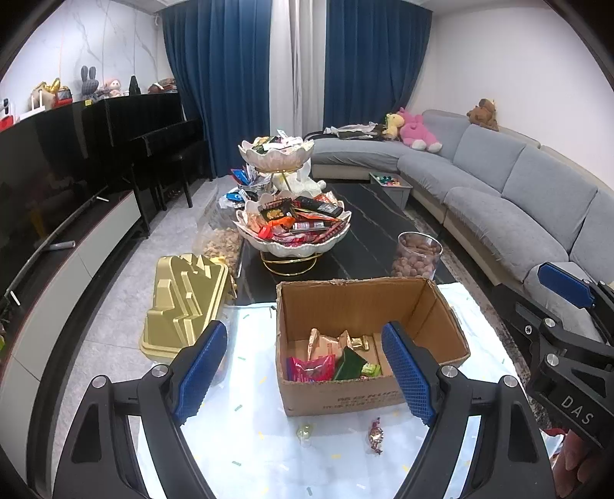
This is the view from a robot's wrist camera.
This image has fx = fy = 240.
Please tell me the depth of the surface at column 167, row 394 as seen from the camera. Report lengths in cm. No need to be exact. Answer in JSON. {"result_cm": 7}
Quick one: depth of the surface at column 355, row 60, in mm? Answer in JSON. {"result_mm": 1790}
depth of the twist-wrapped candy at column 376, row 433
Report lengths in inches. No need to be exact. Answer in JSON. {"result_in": 10}
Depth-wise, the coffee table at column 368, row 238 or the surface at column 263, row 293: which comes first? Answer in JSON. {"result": "surface at column 263, row 293"}
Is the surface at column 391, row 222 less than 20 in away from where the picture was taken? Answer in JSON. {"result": false}
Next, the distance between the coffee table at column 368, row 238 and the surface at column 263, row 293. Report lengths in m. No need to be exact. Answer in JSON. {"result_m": 0.36}
